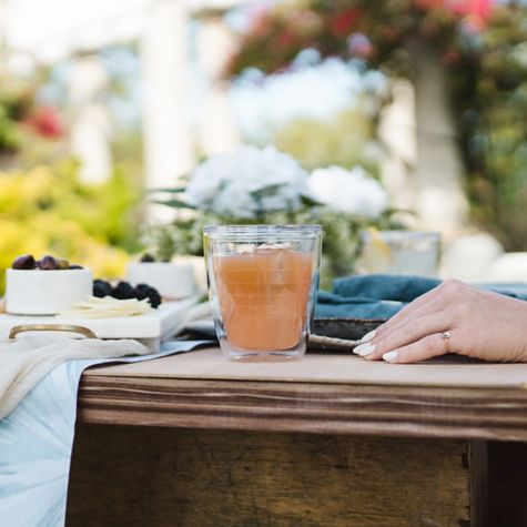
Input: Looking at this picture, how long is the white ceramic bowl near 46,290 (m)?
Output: 0.08 meters
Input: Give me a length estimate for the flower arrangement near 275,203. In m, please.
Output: 0.29 meters
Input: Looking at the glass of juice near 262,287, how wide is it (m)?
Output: 0.09 meters
